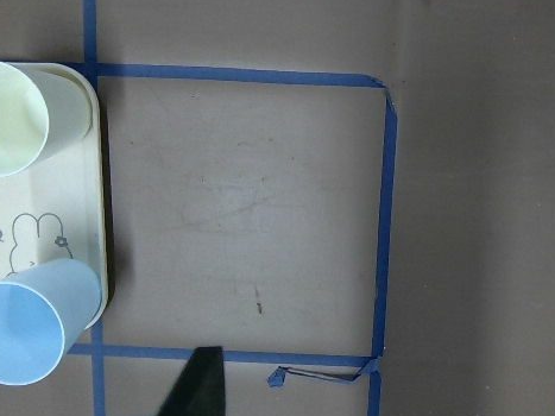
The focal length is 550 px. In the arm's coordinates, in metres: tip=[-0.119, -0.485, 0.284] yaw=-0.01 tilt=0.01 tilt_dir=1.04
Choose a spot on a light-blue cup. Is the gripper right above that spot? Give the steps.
Light-blue cup: pixel (31, 316)
Where the gripper would land: (371, 192)
Error right in the image ≈ -0.276 m
Error up in the image ≈ -0.093 m
Image right, in the arm's axes = (cos(yaw), sin(yaw)) = (cos(-0.01), sin(-0.01)) = (1.000, -0.010)
Image up, in the arm's axes = (-sin(yaw), cos(yaw)) = (0.010, 1.000)
Move = error right × image right + error up × image up = -0.276 × (1.000, -0.010) + (-0.093) × (0.010, 1.000) = (-0.277, -0.090) m
Goal = tip + move = (-0.119, -0.485) + (-0.277, -0.090) = (-0.396, -0.575) m
Length of the move = √((-0.277)² + (-0.090)²) = 0.291 m
Lined up (within 0.02 m)? 0.291 ≥ 0.02, so no
